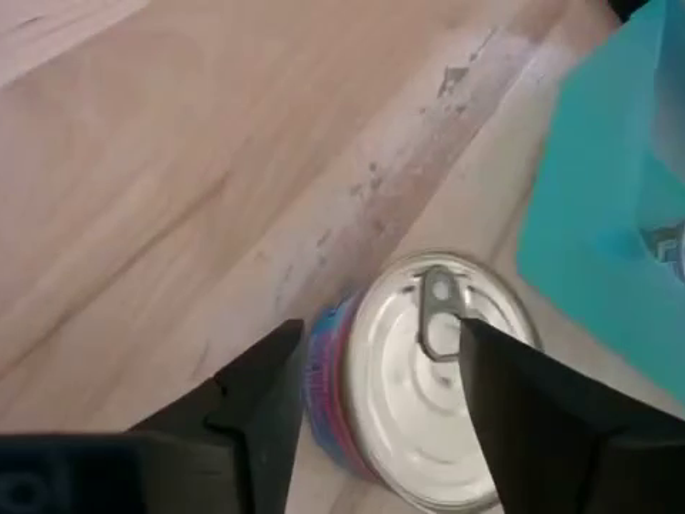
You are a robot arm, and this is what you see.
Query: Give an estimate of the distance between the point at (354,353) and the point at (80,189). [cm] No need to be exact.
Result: My estimate is 10 cm.
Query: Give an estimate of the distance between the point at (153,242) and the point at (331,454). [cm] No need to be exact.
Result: My estimate is 10 cm.
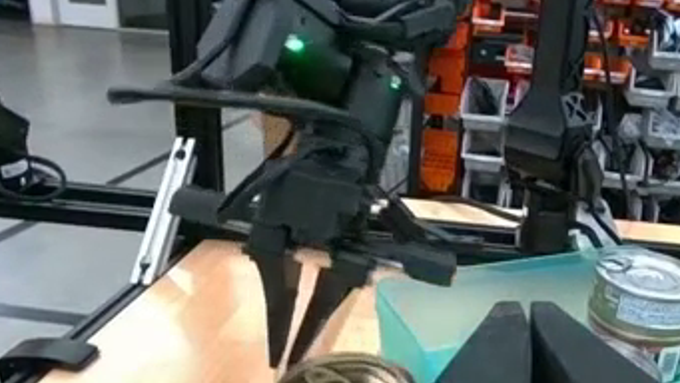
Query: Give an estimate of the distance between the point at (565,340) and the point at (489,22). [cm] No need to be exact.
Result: My estimate is 214 cm.
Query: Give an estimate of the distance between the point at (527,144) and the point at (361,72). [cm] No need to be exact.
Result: My estimate is 24 cm.
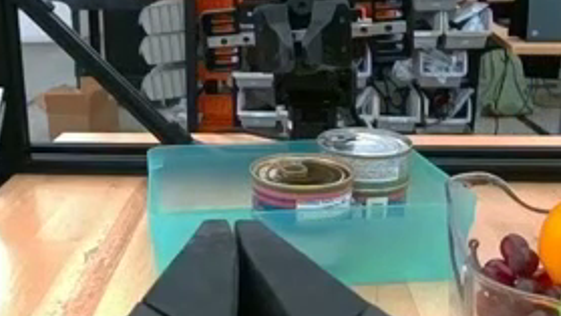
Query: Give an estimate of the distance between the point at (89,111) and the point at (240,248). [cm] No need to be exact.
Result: My estimate is 340 cm.
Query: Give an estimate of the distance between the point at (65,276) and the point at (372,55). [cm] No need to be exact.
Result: My estimate is 191 cm.
